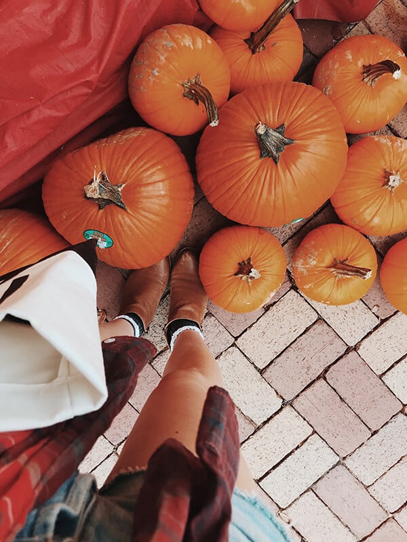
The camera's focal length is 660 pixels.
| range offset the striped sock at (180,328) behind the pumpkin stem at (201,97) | 0.21 m |
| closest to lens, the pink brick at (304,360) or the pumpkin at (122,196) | the pumpkin |
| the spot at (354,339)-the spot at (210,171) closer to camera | the spot at (210,171) |
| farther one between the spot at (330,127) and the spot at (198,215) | the spot at (198,215) |
